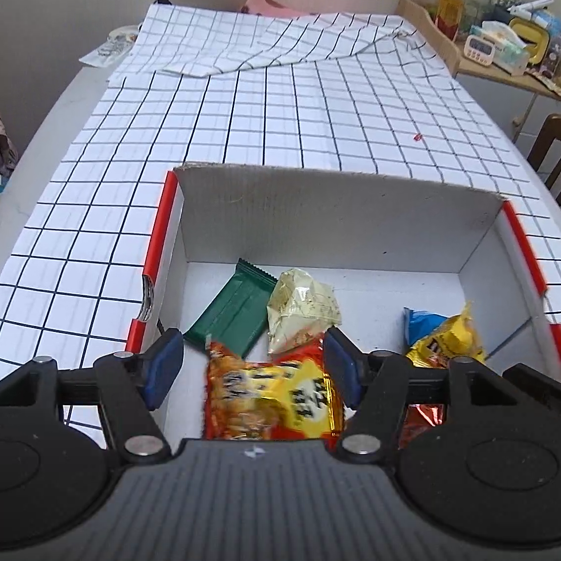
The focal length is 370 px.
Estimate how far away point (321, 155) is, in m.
0.447
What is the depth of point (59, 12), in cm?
75.3
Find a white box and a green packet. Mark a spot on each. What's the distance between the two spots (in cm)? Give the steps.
White box: pixel (393, 245), depth ≈ 30.9 cm
Green packet: pixel (233, 320), depth ≈ 28.6 cm
Offset across the image ≈ 15.0 cm
Depth offset = 30.9 − 28.6 = 2.3 cm
Distance = √(offset across the image² + depth offset²) = √(15.0² + 2.3²) = 15.2 cm
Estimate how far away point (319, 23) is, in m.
0.724
